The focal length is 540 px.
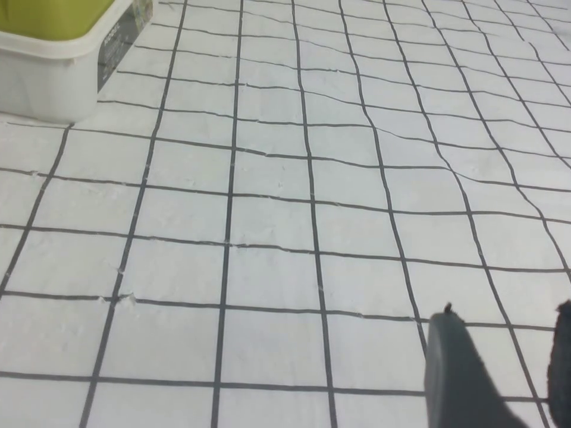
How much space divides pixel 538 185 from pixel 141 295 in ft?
0.972

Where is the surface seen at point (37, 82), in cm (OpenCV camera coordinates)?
(-15.8, -8.4, 35.2)

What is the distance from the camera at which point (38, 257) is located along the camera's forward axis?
0.289 m

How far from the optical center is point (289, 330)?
274 mm

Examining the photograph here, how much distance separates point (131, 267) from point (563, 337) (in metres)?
0.226

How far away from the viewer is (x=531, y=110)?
489mm

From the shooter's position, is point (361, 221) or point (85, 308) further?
point (361, 221)

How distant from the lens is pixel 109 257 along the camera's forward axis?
0.295m

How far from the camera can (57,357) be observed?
9.3cm

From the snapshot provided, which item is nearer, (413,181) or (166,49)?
(413,181)

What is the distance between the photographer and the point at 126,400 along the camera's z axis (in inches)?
9.33

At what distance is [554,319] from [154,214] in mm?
239

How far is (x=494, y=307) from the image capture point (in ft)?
0.995

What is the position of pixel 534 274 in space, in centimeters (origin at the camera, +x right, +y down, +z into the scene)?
(15.2, 3.7, 32.7)

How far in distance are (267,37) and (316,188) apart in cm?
23.2

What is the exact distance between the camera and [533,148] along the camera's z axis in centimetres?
44.0

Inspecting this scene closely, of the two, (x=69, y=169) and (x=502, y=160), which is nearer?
(x=69, y=169)

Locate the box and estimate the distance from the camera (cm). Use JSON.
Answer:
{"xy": [8, 71], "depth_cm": 34.9}
